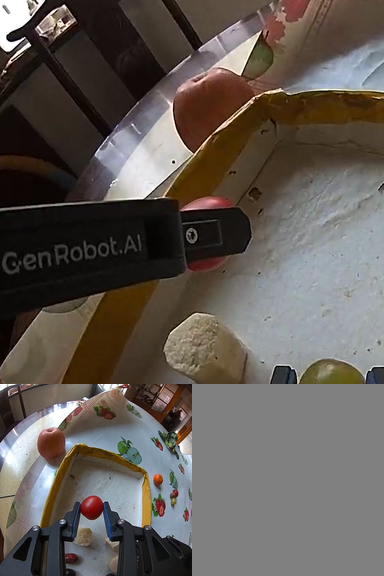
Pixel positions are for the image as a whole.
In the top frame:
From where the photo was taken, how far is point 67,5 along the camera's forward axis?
3.262 feet

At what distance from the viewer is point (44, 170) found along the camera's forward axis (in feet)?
3.930

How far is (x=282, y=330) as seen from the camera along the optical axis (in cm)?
18.8

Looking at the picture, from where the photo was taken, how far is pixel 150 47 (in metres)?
1.153

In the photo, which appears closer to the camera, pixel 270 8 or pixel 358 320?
pixel 358 320

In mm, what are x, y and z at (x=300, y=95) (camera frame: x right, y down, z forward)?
(65, -64, 242)

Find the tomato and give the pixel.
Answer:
(205, 202)

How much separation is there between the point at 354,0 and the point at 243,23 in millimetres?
338

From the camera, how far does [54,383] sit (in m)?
0.248

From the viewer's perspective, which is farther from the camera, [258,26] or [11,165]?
[11,165]

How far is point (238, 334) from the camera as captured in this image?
0.202 meters

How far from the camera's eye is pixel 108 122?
1187 mm

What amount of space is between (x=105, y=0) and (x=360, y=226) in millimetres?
1060

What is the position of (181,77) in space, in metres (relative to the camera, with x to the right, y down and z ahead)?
(-0.024, -0.178, 0.601)

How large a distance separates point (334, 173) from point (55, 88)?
3.415ft

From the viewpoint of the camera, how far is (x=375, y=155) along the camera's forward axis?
22.7 centimetres

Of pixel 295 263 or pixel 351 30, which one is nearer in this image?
pixel 295 263

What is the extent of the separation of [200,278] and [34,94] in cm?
105.0
